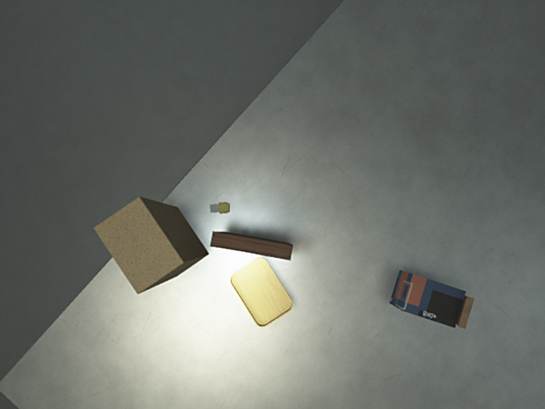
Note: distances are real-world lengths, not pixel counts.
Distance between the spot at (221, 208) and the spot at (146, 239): 25 cm
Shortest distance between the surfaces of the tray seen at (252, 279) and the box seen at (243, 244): 1 cm
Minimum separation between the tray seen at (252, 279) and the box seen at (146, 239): 5 cm
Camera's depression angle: 87 deg
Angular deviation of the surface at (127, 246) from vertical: 90 deg
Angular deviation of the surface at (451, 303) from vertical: 90 deg
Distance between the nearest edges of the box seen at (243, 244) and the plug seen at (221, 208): 3 cm
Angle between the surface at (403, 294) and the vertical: 1 deg
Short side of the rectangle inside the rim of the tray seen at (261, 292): 7 cm
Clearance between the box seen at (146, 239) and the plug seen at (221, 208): 4 cm
